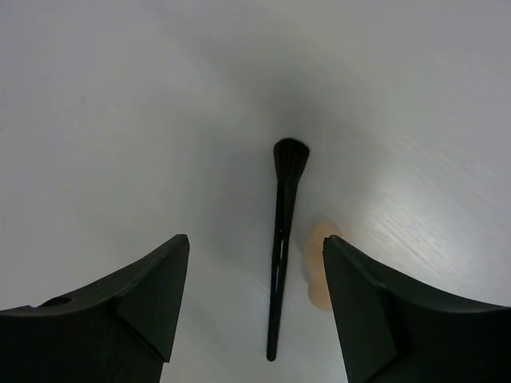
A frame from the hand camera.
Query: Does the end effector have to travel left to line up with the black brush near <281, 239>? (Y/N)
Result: N.
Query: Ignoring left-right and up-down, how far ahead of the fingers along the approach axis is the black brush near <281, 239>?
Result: 4.8 cm.
